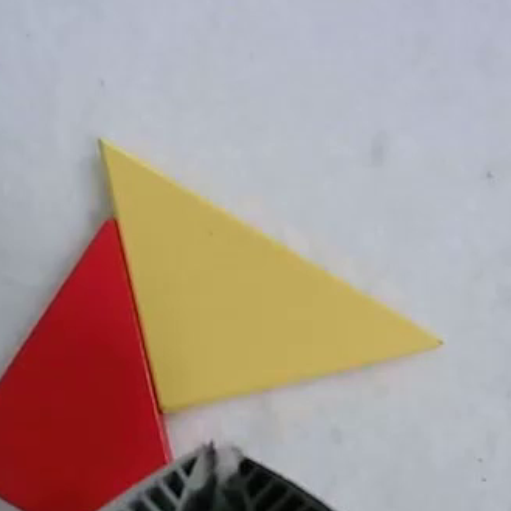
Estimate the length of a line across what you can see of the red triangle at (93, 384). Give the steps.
Real span ≈ 3.7 cm
Edges: (26, 340), (163, 431)
Span in the image = √((163 − 26)² + (431 − 340)²) = 164 px
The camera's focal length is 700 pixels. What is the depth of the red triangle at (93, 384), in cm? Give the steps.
Distance = focal length × real span / span in the image = 700 × 3.7 / 164 = 15.8 cm
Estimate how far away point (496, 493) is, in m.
0.16
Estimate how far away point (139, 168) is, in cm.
15.9
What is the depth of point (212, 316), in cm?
15.6
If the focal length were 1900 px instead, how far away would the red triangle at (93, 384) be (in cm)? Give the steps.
Distance = focal length × real span / span in the image = 1900 × 3.7 / 164 = 42.9 cm
